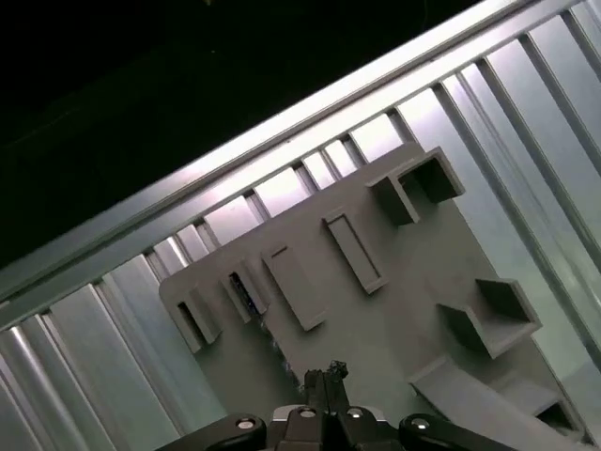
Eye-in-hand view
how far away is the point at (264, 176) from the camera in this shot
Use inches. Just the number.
10.3
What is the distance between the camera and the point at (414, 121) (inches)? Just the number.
10.6
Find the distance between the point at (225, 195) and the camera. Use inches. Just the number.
10.2
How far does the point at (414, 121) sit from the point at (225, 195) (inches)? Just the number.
5.7
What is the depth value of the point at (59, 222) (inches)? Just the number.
39.5
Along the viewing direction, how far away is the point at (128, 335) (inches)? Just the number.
9.9
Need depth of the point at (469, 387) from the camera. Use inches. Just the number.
8.2
